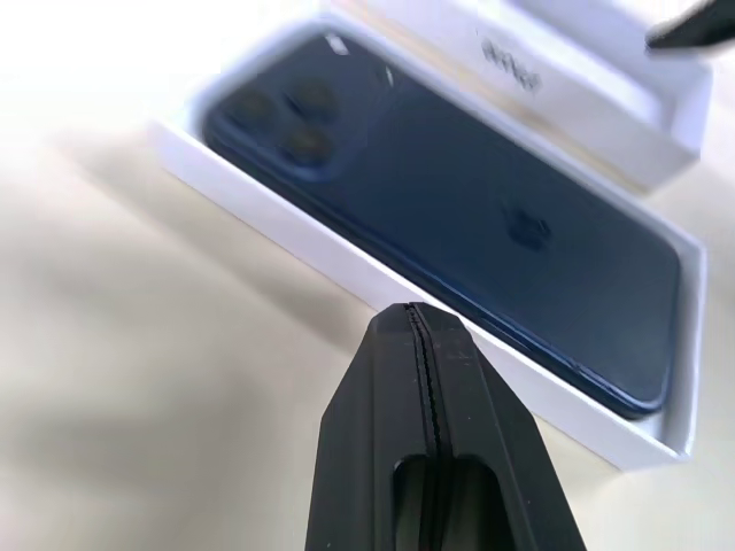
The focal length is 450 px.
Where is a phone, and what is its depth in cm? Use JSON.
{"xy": [513, 249], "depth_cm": 13.4}
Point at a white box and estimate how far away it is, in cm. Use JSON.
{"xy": [670, 444], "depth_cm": 13.3}
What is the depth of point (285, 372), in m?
0.122
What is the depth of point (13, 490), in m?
0.094
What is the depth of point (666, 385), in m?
0.127
